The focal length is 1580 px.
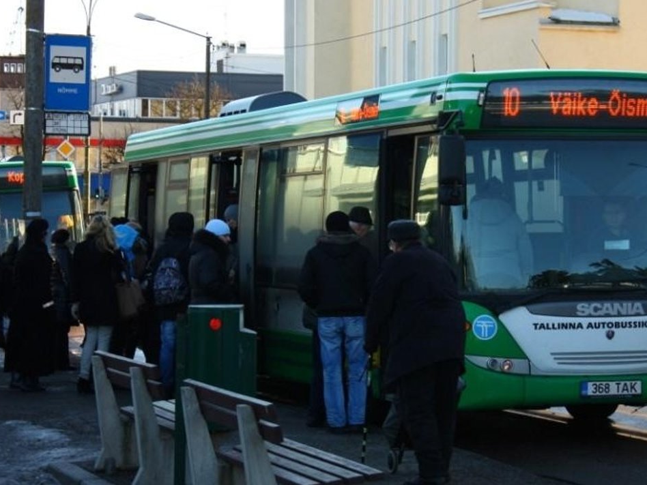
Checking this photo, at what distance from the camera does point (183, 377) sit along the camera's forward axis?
347 inches

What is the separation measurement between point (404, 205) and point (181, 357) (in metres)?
3.80

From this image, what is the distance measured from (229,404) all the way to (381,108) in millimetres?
4975

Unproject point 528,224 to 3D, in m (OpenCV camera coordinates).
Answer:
(1.47, -0.13, 11.29)

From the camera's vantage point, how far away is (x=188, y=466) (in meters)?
9.16

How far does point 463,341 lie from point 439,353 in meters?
0.23

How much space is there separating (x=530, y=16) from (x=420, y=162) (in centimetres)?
3701

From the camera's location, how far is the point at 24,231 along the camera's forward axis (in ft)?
54.2

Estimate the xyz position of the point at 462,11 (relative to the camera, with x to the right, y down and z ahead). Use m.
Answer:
(4.69, -7.81, 53.17)

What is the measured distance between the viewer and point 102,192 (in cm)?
4566

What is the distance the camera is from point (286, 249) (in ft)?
46.6

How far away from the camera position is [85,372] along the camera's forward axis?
15283mm

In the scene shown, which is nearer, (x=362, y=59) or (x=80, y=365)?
(x=80, y=365)

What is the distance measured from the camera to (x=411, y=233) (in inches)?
367

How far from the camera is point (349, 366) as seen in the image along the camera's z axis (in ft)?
40.0

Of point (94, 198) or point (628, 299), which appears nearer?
point (628, 299)

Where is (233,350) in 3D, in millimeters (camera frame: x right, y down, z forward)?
(-500, 605, 8795)

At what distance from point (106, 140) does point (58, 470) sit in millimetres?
62365

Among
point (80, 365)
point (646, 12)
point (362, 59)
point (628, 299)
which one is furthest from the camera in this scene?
point (362, 59)

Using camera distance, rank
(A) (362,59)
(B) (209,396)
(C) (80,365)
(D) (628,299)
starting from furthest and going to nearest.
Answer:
(A) (362,59) > (C) (80,365) > (D) (628,299) > (B) (209,396)

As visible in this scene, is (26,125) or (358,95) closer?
(358,95)

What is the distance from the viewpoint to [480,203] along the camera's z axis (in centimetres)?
1131

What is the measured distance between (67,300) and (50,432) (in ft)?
12.3
